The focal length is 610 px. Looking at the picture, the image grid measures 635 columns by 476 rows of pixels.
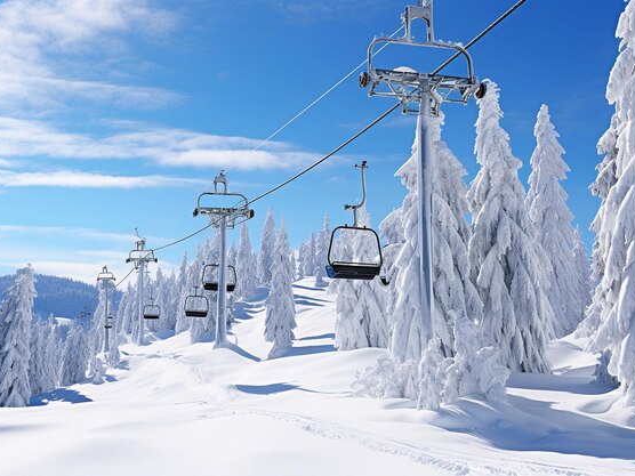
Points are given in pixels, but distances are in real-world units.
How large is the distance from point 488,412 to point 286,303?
39956mm

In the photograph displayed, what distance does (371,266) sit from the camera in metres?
14.5

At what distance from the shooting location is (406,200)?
2757 centimetres

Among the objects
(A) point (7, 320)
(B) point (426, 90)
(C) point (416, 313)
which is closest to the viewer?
(B) point (426, 90)

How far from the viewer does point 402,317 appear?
983 inches

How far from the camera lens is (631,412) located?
58.4 feet

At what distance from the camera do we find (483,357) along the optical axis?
55.1 ft

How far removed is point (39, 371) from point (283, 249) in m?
34.2

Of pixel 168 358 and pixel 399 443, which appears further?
pixel 168 358

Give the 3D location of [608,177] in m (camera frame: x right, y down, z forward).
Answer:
(10.04, -2.09, 20.75)

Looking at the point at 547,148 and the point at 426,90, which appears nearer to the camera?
the point at 426,90

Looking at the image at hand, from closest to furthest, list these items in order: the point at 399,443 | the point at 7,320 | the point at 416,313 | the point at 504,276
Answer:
the point at 399,443 < the point at 416,313 < the point at 504,276 < the point at 7,320

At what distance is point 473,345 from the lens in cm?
1683

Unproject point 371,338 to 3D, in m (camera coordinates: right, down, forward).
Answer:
(4.01, 7.42, 44.73)

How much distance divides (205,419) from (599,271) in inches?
614

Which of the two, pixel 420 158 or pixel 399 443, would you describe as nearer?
pixel 399 443

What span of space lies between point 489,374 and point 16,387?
46801mm

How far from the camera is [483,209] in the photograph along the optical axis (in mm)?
29060

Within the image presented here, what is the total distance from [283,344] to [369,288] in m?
12.5

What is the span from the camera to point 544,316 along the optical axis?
29428 millimetres

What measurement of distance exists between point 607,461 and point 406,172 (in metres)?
17.3

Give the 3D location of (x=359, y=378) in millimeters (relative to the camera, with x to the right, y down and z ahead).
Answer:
(1318, 4435, 19131)

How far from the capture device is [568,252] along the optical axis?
154 ft
